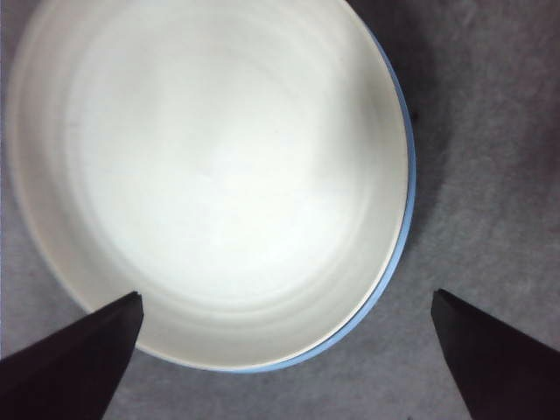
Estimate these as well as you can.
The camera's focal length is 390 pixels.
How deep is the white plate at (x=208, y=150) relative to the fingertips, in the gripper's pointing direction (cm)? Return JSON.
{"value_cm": 10.4}
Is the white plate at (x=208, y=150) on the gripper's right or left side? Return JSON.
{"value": "left"}
